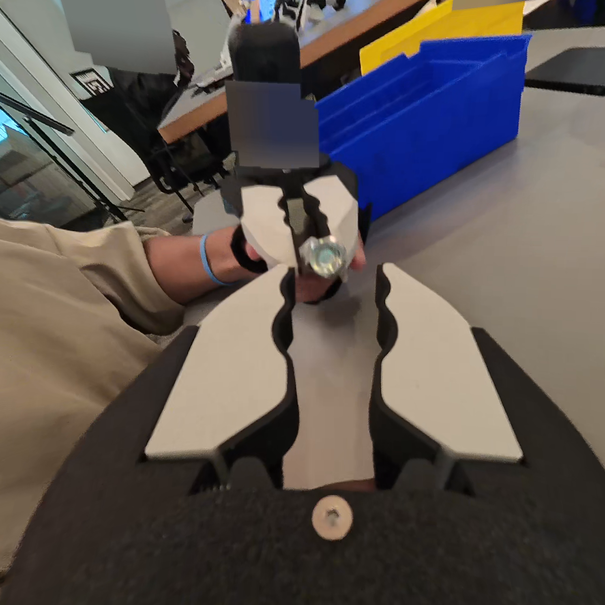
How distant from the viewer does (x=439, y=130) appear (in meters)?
0.33

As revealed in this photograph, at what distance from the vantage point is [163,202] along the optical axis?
382.1 centimetres

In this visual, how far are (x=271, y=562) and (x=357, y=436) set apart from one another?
0.641 ft

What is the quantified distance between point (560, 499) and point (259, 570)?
49 mm

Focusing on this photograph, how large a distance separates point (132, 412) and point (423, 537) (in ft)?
0.20

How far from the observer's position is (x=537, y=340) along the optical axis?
0.21 meters

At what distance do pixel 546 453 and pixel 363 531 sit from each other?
3.9cm

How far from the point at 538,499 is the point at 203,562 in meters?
0.05

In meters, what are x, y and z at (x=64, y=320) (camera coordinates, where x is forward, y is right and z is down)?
(0.326, -0.213, 0.015)

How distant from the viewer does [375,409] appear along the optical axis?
7.3 cm

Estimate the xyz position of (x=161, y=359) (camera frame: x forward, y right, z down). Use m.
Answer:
(0.087, -0.034, 0.014)

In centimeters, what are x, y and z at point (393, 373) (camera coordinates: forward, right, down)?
(7.7, 2.2, 1.7)

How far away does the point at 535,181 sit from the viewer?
1.000 feet

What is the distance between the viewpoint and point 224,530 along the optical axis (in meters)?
0.05

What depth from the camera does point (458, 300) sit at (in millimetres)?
258

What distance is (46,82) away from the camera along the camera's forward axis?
3.98 m

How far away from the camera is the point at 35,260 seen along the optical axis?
33.7 cm
